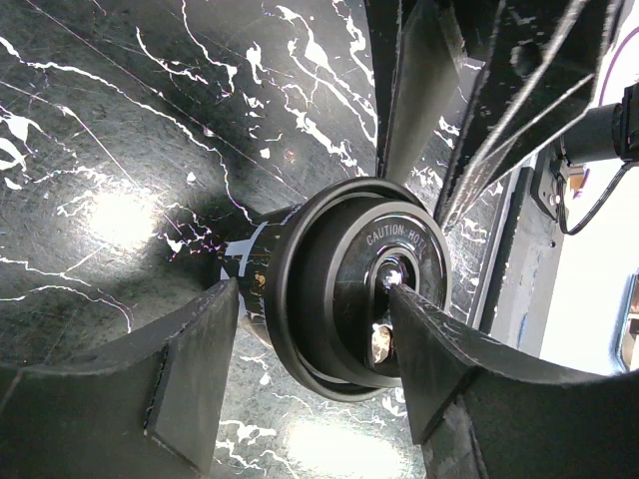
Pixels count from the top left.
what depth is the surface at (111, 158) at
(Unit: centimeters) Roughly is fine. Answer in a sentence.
The depth is 18 cm.
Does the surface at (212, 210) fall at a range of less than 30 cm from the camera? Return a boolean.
true
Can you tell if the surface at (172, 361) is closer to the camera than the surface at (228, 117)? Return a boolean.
true
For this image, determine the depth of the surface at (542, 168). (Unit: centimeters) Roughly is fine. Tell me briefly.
Close to 45 cm.
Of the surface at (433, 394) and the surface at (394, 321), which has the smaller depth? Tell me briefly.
Should be the surface at (433, 394).
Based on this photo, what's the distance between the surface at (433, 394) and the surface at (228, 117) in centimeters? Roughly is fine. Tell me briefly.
Somewhere around 18 cm.
